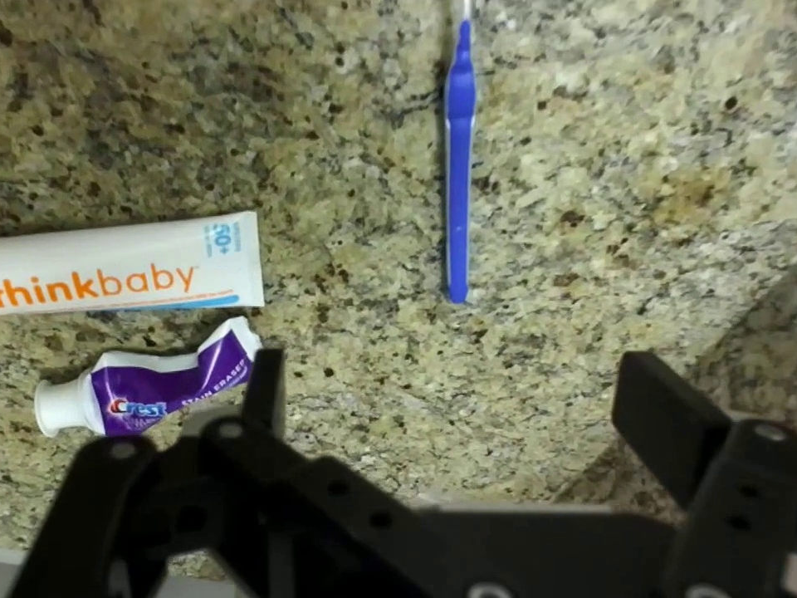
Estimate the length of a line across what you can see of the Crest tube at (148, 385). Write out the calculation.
Physical size ≈ 3.8 cm
Edges: (140, 354), (159, 422)
Size in the image = √((159 - 140)² + (422 - 354)²) = 71 px
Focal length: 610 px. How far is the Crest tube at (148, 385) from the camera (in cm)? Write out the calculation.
Depth = focal length × physical size / size in the image = 610 × 3.8 / 71 = 32.6 cm
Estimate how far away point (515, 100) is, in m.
0.25
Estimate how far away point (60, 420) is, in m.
0.32
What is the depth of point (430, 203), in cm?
28.3
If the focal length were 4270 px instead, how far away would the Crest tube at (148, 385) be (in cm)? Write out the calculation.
Depth = focal length × physical size / size in the image = 4270 × 3.8 / 71 = 228.5 cm
